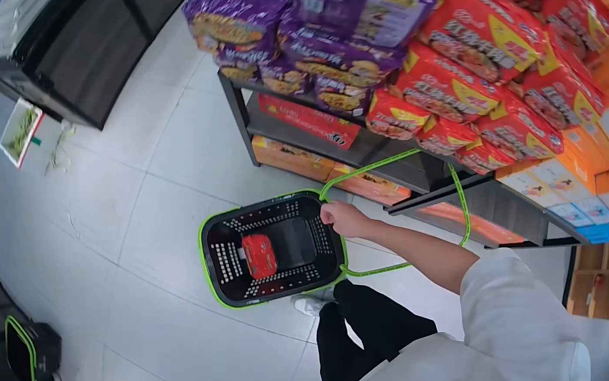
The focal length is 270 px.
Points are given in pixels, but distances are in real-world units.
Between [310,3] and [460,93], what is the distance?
29.1cm

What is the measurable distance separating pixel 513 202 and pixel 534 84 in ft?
2.572

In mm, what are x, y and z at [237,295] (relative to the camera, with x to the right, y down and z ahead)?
(-270, 426, 997)

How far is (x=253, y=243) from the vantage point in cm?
119.6

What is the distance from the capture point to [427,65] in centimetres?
36.3

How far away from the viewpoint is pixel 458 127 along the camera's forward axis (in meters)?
0.481

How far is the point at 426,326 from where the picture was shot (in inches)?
20.50

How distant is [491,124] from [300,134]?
655 mm

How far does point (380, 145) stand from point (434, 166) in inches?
9.54

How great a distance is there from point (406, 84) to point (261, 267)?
3.302 ft

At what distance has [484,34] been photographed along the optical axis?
27.2cm

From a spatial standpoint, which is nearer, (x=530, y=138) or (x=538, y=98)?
(x=538, y=98)

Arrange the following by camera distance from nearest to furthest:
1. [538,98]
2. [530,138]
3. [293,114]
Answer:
[538,98] → [530,138] → [293,114]

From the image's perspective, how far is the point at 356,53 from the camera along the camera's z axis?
367 mm

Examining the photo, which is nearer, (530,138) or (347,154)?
(530,138)

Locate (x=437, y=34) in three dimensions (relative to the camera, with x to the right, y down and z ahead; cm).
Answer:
(20.6, -24.0, 31.9)

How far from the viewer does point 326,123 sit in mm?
846

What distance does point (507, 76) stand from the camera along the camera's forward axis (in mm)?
326

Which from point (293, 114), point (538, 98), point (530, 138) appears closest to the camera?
point (538, 98)

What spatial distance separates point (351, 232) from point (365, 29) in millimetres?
391

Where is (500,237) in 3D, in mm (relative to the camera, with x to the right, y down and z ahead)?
(1257, 290, 1344)

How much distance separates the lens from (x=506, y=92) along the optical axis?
14.17 inches
